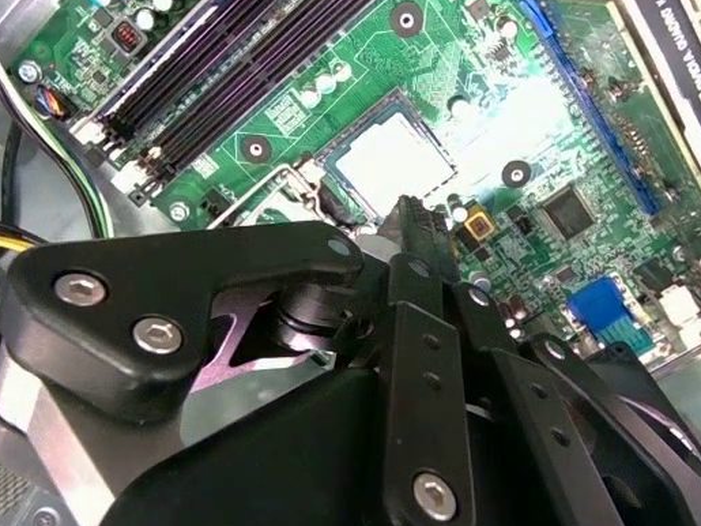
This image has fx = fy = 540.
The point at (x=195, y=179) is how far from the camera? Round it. It's about 22 cm away.
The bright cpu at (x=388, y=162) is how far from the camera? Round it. It's about 21 cm away.
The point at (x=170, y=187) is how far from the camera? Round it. It's about 22 cm away.
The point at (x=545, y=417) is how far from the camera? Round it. It's about 9 cm away.
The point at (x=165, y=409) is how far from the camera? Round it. It's about 7 cm away.
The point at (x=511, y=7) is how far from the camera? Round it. It's about 19 cm away.
